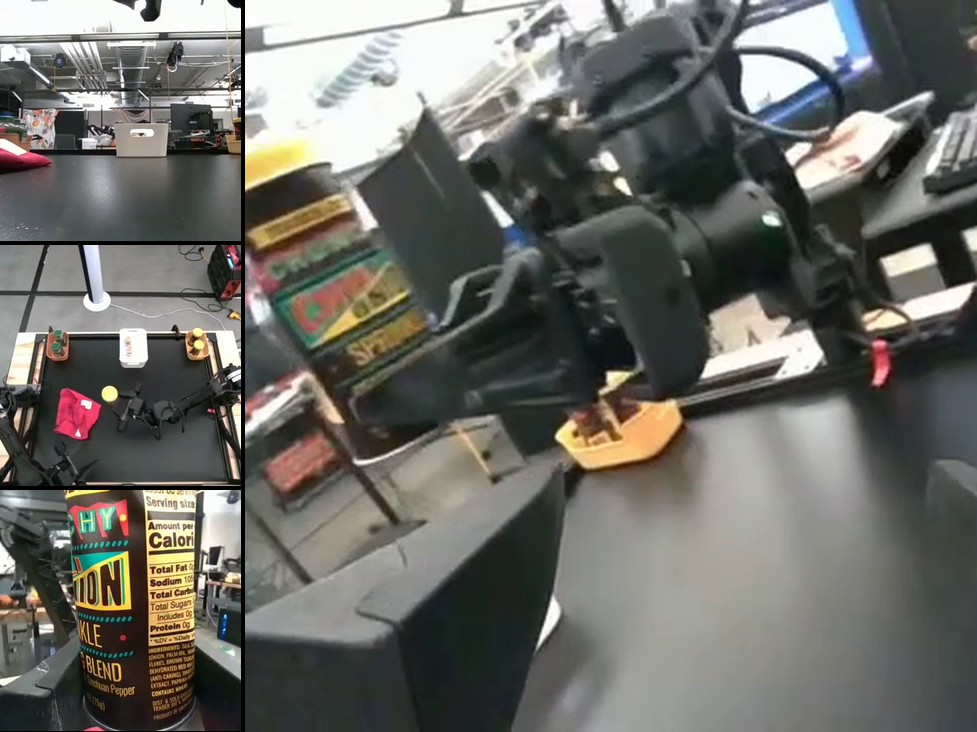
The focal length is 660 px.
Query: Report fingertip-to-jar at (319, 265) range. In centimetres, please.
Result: 17.3
